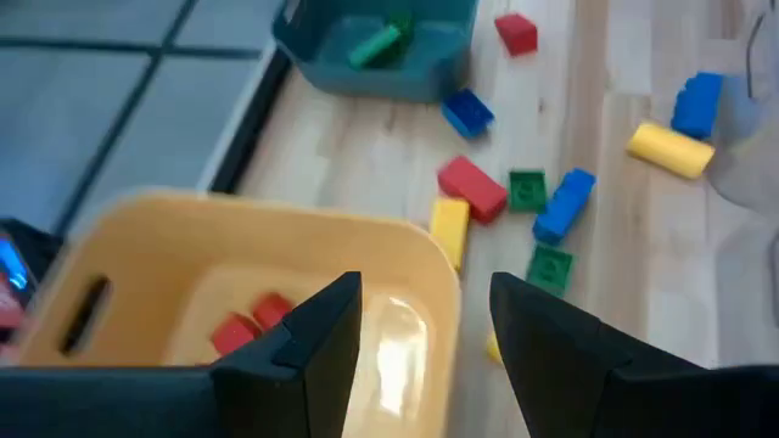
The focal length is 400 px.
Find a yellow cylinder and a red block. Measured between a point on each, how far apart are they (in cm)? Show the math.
Yellow cylinder: pixel (677, 152), depth ≈ 33.7 cm
Red block: pixel (466, 183), depth ≈ 35.5 cm
Gap in the image plane ≈ 18.1 cm
Depth gap = 35.5 − 33.7 = 1.8 cm
Straight-line distance = √(gap in the image plane² + depth gap²) = √(18.1² + 1.8²) = 18.2 cm
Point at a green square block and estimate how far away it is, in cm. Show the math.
Location: (550, 267)
Opposite edges: (529, 264), (567, 277)
Apparent size = √((567 − 529)² + (277 − 264)²) = 40 px
Physical size ≈ 3.1 cm
Depth = focal length × physical size ÷ apparent size = 400 × 3.1 ÷ 40 = 31.0 cm
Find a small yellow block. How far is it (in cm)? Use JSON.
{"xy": [450, 208], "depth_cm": 34.7}
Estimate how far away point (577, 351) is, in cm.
6.5
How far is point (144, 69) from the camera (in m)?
1.969
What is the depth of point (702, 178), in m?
0.350
